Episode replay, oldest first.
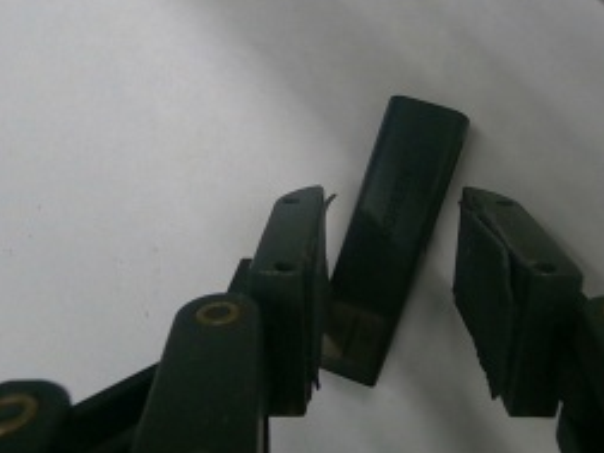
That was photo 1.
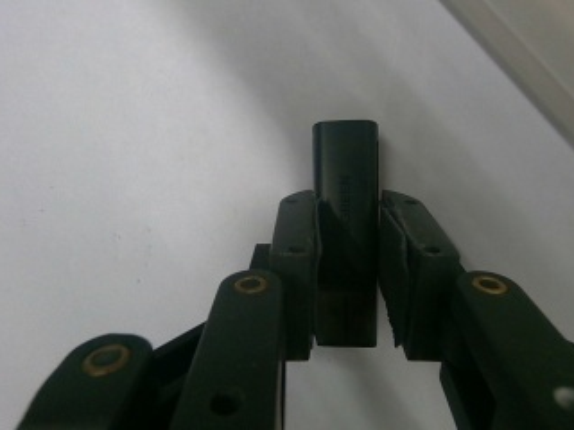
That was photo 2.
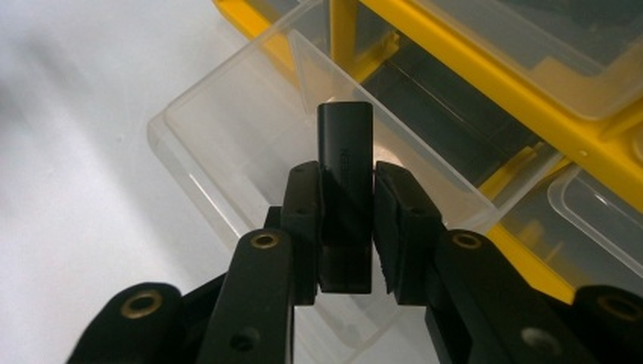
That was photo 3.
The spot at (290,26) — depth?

15.1 cm

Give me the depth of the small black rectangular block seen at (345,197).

9.3 cm

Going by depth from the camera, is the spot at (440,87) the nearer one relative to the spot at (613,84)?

No

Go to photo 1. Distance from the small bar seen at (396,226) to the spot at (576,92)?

5.3 cm

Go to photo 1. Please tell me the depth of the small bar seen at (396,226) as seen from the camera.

10.8 cm

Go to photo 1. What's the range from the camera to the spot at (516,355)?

7.2 cm

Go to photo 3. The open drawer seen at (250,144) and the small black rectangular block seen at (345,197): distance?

16.1 cm

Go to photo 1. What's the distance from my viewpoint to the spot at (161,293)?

12.7 cm

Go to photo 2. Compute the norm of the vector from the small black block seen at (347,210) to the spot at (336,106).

4.7 cm

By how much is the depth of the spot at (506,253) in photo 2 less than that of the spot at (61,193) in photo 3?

12.4 cm

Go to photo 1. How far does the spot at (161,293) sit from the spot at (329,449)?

5.2 cm

